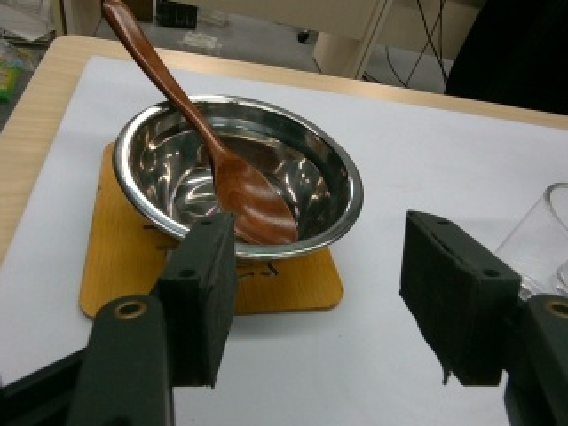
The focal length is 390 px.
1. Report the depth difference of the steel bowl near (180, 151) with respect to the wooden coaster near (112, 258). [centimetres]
approximately 4.0 centimetres
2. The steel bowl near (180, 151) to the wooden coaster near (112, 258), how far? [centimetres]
approximately 7.9 centimetres
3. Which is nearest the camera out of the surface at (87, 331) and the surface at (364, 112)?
the surface at (87, 331)
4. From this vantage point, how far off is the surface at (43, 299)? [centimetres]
approximately 18.5 centimetres
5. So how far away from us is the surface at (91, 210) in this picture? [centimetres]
approximately 22.9 centimetres
